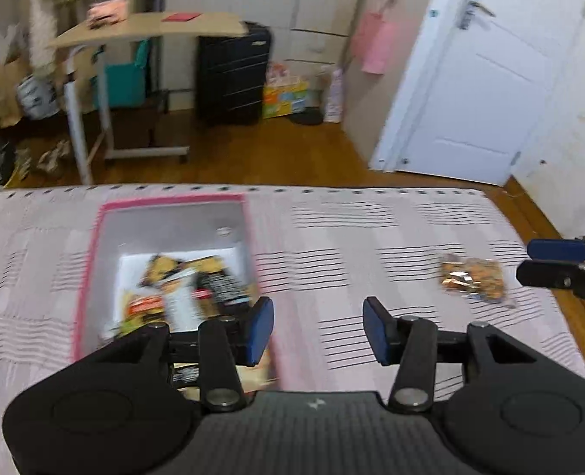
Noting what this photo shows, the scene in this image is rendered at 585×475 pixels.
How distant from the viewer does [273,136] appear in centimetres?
159.9

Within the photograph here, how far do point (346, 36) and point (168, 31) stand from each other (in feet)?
4.140

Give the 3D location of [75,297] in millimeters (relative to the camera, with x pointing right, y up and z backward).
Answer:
(-316, -88, -380)

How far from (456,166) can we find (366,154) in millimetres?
529

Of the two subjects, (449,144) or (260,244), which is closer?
(260,244)

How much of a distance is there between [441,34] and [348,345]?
1.279 meters

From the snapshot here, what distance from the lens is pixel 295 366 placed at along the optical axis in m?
0.381

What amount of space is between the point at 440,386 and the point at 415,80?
1.250 m

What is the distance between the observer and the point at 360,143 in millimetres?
1613

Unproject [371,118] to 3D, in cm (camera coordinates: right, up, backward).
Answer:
(38.7, 59.2, -148.0)

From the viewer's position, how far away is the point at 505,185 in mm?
1720

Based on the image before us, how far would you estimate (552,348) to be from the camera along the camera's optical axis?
1.402ft

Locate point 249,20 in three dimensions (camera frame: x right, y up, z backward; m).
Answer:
(-0.239, 1.114, -1.370)

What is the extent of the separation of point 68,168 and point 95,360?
150.2 centimetres

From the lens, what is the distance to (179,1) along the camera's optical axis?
117.1 centimetres

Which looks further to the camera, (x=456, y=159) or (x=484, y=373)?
(x=456, y=159)

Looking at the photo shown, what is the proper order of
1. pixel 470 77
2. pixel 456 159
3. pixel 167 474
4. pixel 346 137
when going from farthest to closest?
pixel 346 137 > pixel 456 159 > pixel 470 77 > pixel 167 474

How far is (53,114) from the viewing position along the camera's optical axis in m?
1.168

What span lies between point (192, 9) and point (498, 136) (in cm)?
175.1

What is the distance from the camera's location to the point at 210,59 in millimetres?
1283

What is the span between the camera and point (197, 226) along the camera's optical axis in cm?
45.1

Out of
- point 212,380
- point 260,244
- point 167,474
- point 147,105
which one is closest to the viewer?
point 167,474

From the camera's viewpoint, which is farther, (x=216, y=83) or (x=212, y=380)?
(x=216, y=83)
